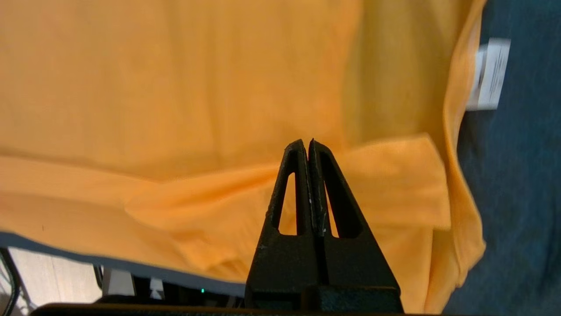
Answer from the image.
**please estimate depth for the spot at x=22, y=263
(in cm) Reply in plain English.**
The spot at x=22, y=263 sits about 118.5 centimetres away.

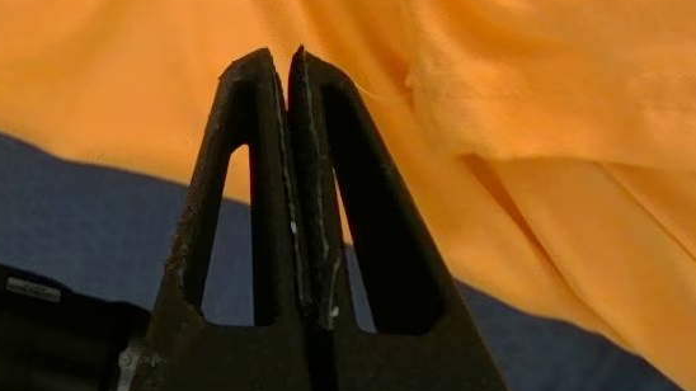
**please estimate depth for the spot at x=527, y=262
(in cm) Reply in plain English.**
The spot at x=527, y=262 sits about 19.4 centimetres away.

